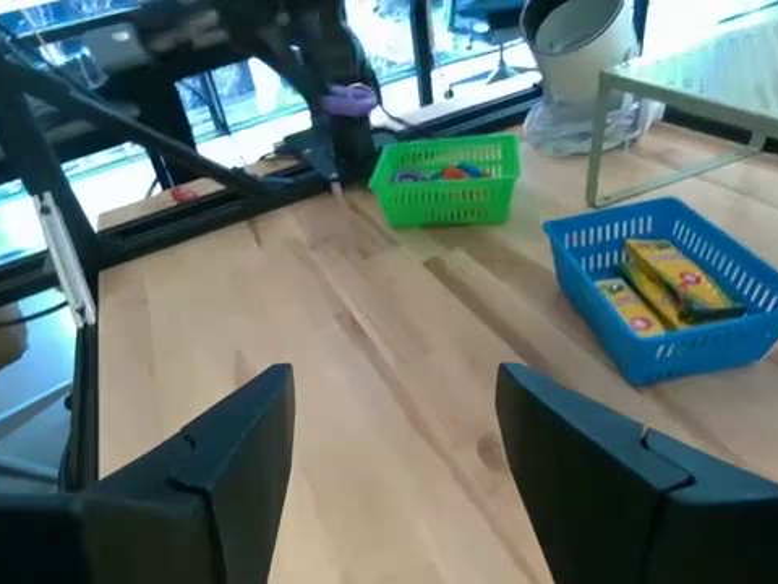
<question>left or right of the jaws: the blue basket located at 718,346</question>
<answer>right</answer>
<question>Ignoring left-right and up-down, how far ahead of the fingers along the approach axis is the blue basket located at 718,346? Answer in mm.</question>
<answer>199</answer>
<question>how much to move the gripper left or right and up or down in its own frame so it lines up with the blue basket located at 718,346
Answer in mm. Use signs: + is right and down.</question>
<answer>217, 92</answer>
